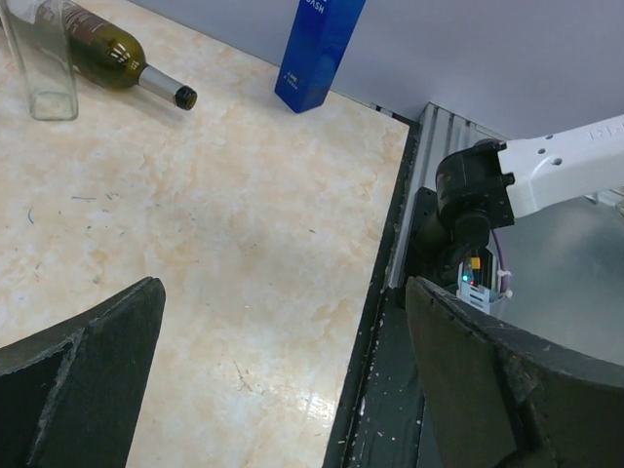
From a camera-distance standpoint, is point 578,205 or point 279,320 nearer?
point 279,320

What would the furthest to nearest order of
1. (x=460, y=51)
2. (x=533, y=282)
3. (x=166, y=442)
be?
(x=460, y=51)
(x=533, y=282)
(x=166, y=442)

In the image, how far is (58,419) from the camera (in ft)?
0.25

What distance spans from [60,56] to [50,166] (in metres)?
0.12

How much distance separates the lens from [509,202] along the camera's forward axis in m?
0.42

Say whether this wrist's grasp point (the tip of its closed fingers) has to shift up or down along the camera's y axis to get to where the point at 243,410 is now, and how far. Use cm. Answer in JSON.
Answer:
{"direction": "down", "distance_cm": 14.1}

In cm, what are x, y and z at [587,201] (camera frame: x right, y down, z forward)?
(45.3, -5.4, 72.3)

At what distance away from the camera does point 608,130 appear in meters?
0.39

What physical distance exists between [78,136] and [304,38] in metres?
0.31

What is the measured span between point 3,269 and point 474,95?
702mm

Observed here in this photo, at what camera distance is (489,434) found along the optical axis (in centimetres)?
9.2

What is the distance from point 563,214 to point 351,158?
353 mm

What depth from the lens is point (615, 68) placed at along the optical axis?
62.6cm

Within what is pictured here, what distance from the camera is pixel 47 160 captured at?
45.5cm

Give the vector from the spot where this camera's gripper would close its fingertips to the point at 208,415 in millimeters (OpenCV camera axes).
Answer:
(-81, 141, 216)

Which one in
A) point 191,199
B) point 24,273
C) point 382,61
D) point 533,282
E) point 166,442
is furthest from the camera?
point 382,61

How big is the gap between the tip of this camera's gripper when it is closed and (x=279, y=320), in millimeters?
298

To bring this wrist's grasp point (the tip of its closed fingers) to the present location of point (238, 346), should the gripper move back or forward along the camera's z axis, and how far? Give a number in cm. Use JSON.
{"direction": "forward", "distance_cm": 25.9}

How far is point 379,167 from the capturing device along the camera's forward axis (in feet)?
2.03

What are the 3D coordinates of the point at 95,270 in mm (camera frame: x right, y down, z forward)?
(-216, 36, 403)

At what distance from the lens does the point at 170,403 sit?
0.36 metres

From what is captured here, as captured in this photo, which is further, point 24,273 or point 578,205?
point 578,205

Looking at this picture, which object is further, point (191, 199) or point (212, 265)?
point (191, 199)

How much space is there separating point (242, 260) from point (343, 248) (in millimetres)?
127

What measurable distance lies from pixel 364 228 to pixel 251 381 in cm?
24.3

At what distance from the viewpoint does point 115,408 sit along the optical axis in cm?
10.3

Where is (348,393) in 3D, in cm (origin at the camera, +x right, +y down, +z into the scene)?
(3.5, 15.7, 41.8)
